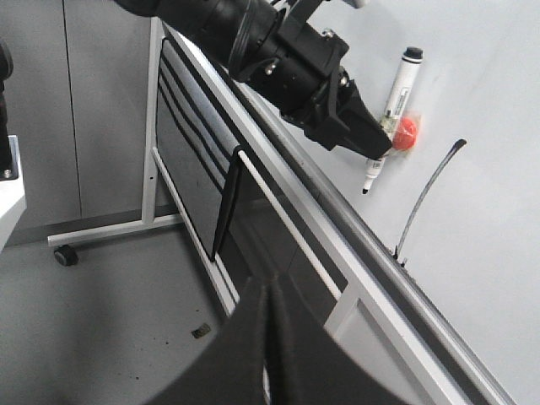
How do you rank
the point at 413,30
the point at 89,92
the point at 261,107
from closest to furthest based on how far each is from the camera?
the point at 413,30
the point at 261,107
the point at 89,92

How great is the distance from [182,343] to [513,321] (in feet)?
3.255

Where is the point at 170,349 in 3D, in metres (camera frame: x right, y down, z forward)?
(-0.275, 0.420, 1.119)

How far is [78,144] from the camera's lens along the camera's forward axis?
1.047 m

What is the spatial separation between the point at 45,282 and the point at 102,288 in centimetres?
15.3

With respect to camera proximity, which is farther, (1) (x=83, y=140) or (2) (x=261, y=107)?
(1) (x=83, y=140)

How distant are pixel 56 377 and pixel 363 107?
1.038 m

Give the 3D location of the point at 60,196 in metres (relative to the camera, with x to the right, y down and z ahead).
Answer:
(-0.582, 0.007, 1.139)

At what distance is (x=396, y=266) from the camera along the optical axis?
0.388m

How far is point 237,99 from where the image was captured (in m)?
0.647

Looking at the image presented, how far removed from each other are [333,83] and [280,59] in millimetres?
41

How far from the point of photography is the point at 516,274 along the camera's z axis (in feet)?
0.947

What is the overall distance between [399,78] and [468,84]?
64 millimetres

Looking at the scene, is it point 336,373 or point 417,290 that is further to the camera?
point 417,290

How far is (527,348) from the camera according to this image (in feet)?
0.952

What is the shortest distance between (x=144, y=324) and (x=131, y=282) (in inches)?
5.79

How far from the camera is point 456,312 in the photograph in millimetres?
338

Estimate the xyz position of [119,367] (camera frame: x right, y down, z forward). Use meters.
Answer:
(-0.390, 0.440, 1.056)

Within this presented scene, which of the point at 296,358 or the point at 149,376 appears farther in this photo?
the point at 149,376

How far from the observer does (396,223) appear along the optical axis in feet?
1.248

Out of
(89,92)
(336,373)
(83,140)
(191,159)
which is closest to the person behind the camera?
(336,373)

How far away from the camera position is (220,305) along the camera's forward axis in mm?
1246

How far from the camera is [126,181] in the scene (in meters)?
1.197
